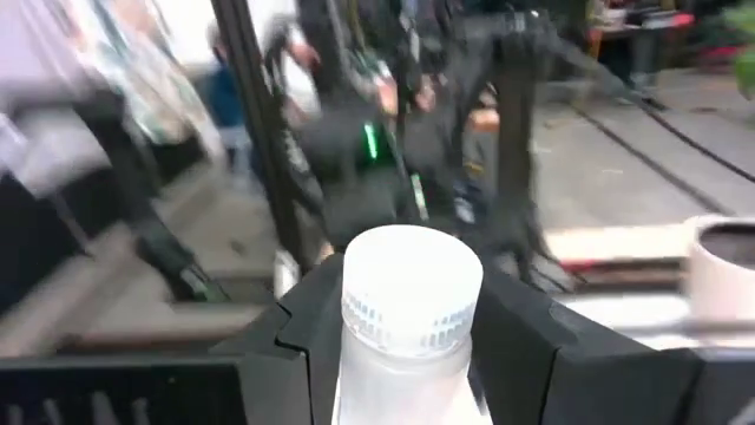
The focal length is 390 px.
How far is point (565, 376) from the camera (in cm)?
6.4
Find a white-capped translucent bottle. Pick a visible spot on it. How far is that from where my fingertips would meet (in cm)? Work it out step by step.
Where the fingertips would meet: pixel (412, 276), depth ≈ 10.9 cm
White-capped translucent bottle: pixel (406, 319), depth ≈ 7.7 cm
Forward = object depth - fingertip depth = 7.7 - 10.9 = -3.2 cm
Right of the fingertips ≈ -0.4 cm
Down from the fingertips ≈ 0.3 cm
Straight-line distance = sqrt(forward^2 + right^2 + down^2) = sqrt((-3.2)^2 + (-0.4)^2 + 0.3^2) = 3.2 cm
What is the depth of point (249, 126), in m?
0.545
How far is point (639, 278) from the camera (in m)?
0.626
